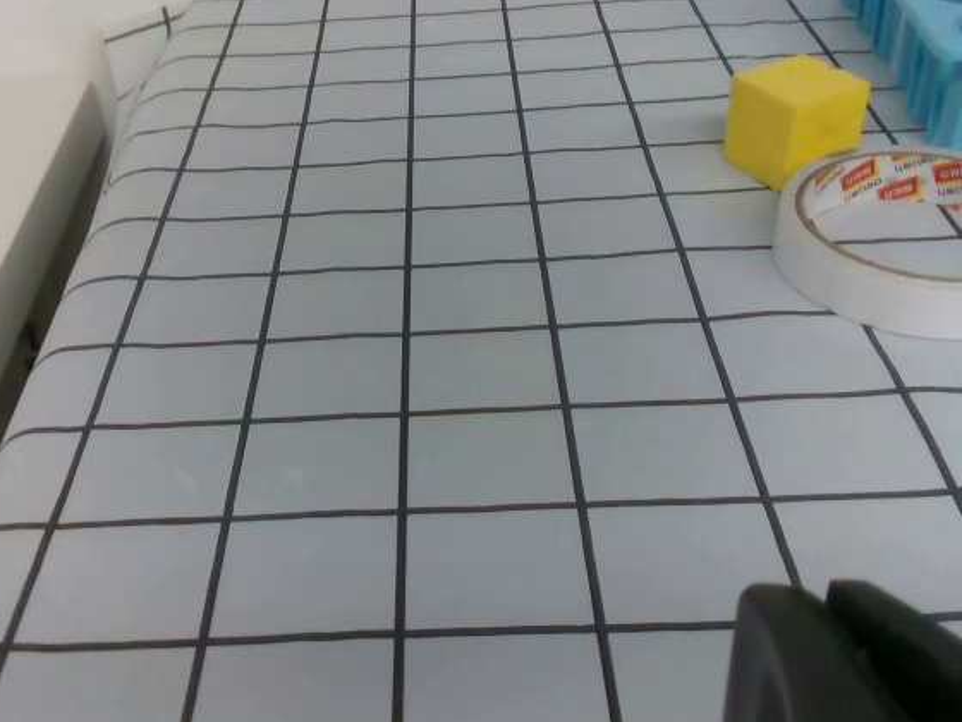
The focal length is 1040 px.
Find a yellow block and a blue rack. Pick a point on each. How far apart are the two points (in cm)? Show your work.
Yellow block: pixel (794, 119), depth ≈ 38.6 cm
Blue rack: pixel (916, 31), depth ≈ 43.4 cm
Difference across the image ≈ 8.3 cm
Depth difference = 43.4 − 38.6 = 4.8 cm
Distance = √(difference across the image² + depth difference²) = √(8.3² + 4.8²) = 9.6 cm
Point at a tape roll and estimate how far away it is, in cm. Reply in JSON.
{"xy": [849, 274], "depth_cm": 33.8}
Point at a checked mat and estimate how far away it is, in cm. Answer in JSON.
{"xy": [377, 452], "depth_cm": 31.0}
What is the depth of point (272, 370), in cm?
34.4
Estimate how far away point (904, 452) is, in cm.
29.6
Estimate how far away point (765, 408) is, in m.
0.314
